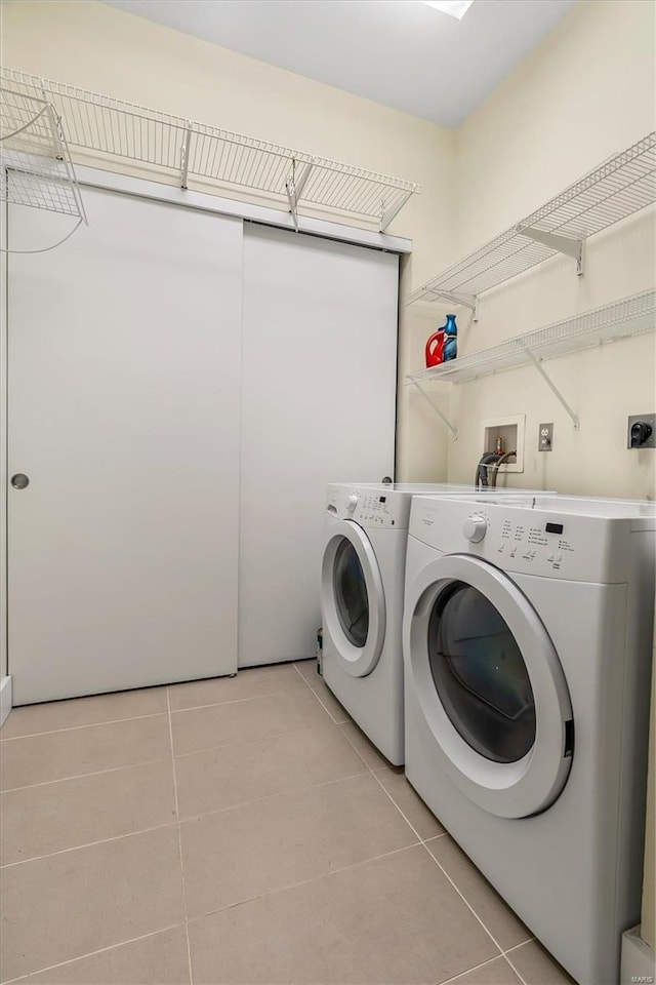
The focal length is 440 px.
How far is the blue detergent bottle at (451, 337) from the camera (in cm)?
214.5
